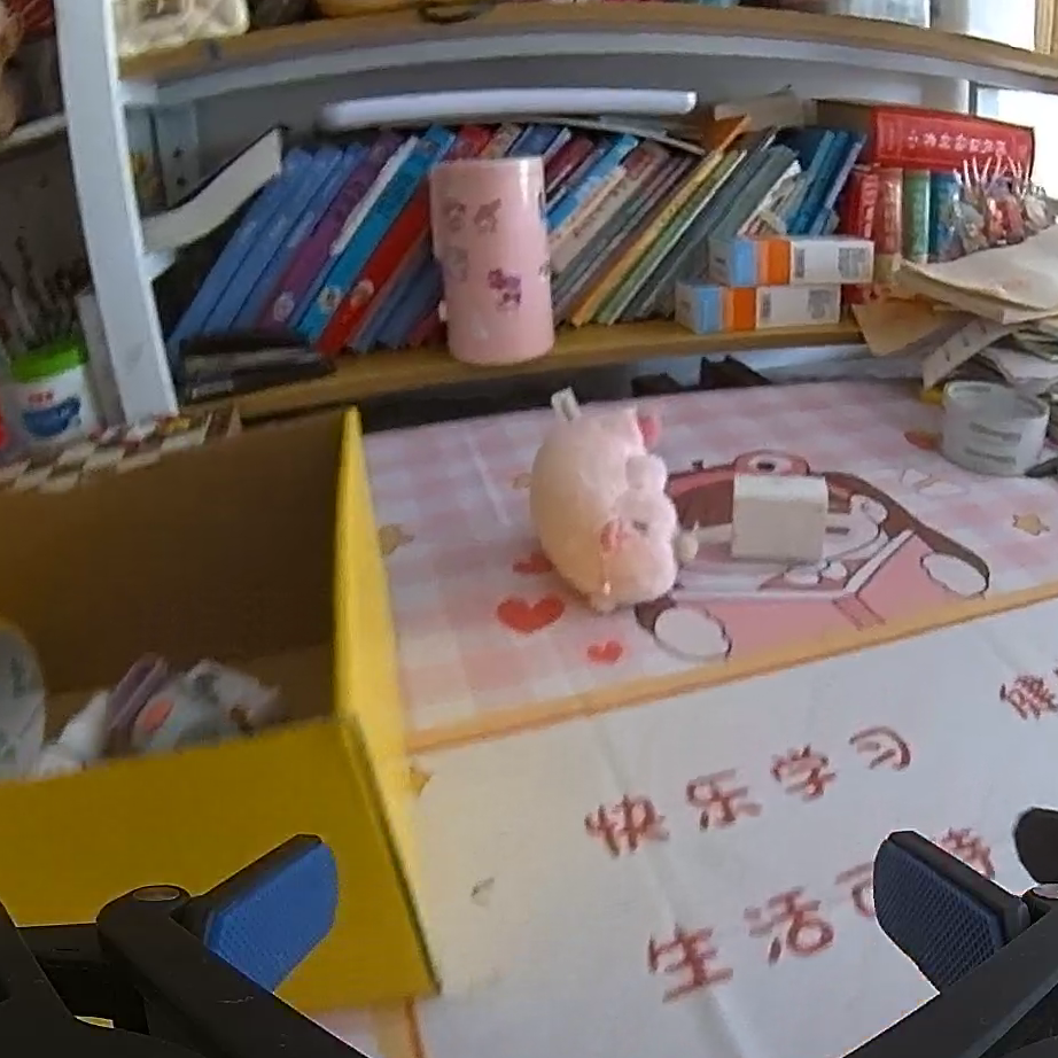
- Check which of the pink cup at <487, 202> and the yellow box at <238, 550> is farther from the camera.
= pink cup
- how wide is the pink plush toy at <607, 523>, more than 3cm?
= Yes.
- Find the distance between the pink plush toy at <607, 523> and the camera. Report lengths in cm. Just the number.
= 39.0
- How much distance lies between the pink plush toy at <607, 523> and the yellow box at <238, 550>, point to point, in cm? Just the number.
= 16.8
